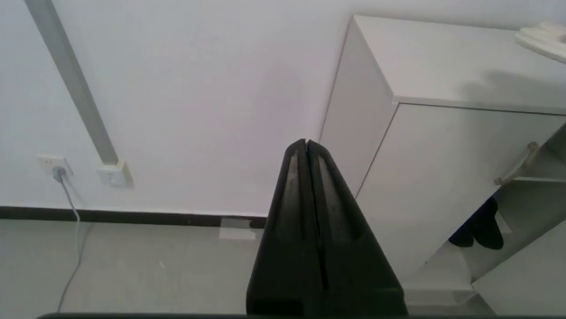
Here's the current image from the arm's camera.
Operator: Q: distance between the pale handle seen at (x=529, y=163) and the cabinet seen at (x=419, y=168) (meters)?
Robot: About 0.156 m, straight-line.
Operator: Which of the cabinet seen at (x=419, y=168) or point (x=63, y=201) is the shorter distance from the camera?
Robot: Looks like the cabinet seen at (x=419, y=168).
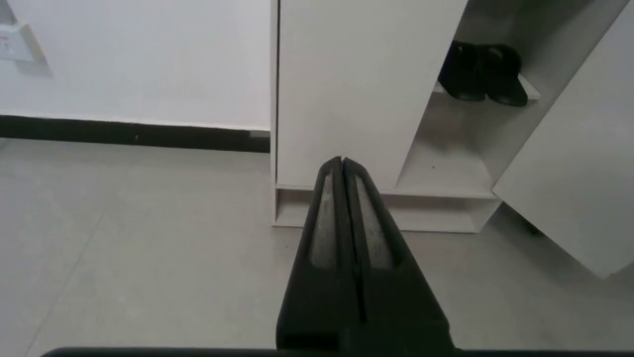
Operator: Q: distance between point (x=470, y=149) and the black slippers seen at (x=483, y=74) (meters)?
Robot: About 0.232 m, straight-line.
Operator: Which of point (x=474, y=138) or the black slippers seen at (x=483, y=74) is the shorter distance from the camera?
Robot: Looks like the black slippers seen at (x=483, y=74).
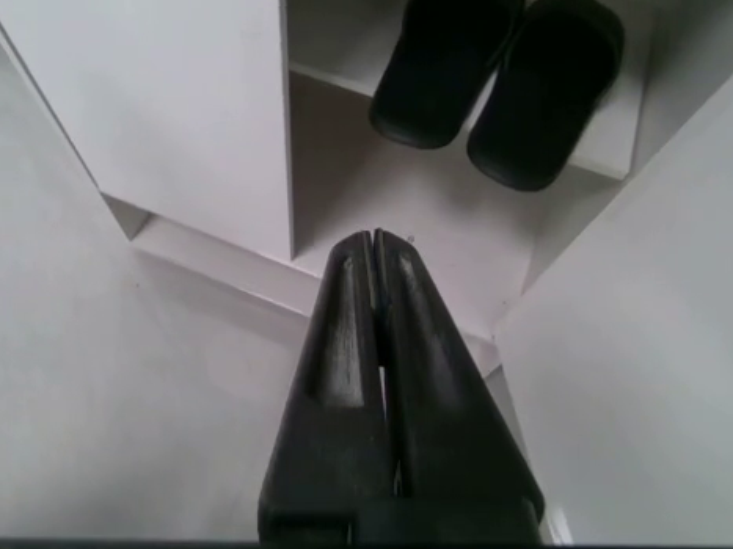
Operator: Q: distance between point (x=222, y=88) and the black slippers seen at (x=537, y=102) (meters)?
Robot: About 0.265 m, straight-line.
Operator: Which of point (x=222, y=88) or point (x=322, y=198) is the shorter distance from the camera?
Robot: Looks like point (x=222, y=88).
